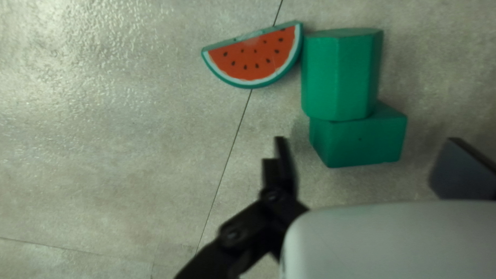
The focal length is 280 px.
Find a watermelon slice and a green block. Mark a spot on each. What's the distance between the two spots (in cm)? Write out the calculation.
Watermelon slice: at (253, 57), depth: about 13.8 cm
Green block: at (362, 140), depth: about 14.3 cm
Difference across the image: about 7.0 cm
Depth difference = 14.3 - 13.8 = 0.5 cm
Distance = sqrt(difference across the image^2 + depth difference^2) = sqrt(7.0^2 + 0.5^2) = 7.0 cm
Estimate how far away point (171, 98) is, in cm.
16.3
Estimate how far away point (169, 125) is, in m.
0.170
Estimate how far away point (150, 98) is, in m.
0.162
